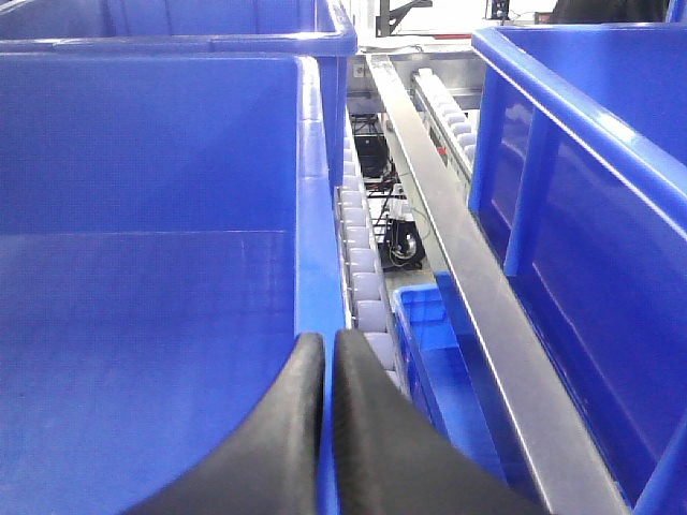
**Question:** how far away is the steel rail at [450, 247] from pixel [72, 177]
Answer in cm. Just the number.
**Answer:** 30.6

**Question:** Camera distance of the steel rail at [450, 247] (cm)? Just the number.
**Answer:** 39.9

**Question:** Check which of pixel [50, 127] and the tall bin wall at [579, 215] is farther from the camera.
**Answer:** pixel [50, 127]

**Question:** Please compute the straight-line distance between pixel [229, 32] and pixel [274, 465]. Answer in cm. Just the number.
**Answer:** 88.7

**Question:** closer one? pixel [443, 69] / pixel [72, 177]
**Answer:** pixel [72, 177]

